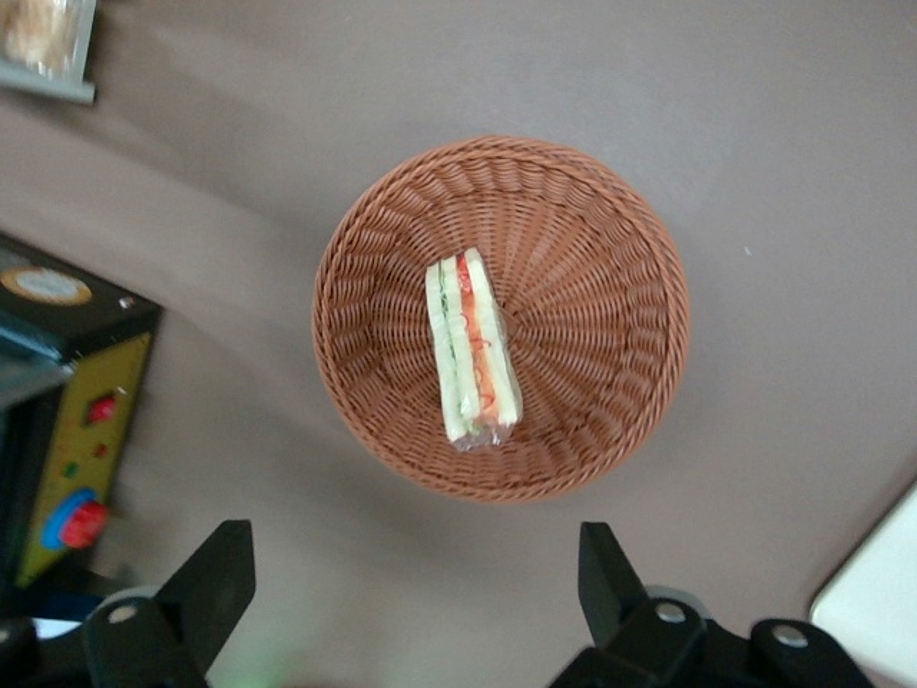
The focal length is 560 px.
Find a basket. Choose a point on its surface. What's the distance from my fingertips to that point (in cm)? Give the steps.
Where the fingertips would meet: pixel (421, 529), depth ≈ 16.3 cm
Basket: pixel (602, 287), depth ≈ 45.9 cm
Forward = object depth - fingertip depth = 45.9 - 16.3 = 29.6 cm
Right of the fingertips ≈ 12.8 cm
Down from the fingertips ≈ -10.5 cm
Straight-line distance = √(forward² + right² + down²) = √(29.6² + 12.8² + (-10.5)²) = 33.9 cm
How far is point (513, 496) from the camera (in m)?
0.47
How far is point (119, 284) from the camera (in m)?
0.51
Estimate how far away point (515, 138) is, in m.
0.39
